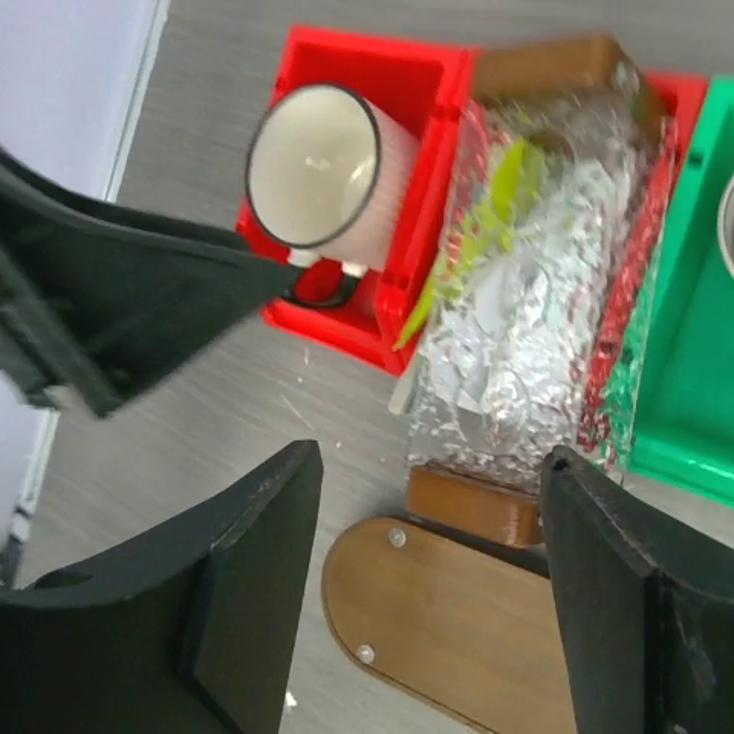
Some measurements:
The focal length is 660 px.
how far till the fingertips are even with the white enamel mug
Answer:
9 inches
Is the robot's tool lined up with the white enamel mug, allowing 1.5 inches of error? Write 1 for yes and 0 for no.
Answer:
0
